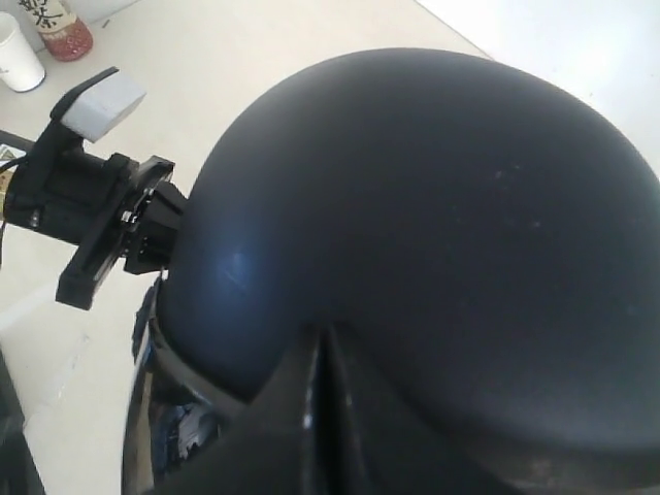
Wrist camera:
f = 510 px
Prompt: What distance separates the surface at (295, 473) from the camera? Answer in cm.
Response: That's 6.2 centimetres.

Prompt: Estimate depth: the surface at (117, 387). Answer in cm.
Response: The camera is 49.4 centimetres from the surface at (117, 387).

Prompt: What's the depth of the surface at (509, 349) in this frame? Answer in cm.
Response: It's 10.5 centimetres away.

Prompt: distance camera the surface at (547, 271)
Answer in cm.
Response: Depth: 11.3 centimetres.

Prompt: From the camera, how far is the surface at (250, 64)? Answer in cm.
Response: Around 70.7 centimetres.

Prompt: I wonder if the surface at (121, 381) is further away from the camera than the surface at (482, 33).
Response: No.

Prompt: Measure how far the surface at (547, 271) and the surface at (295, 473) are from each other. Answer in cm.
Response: Roughly 7.6 centimetres.

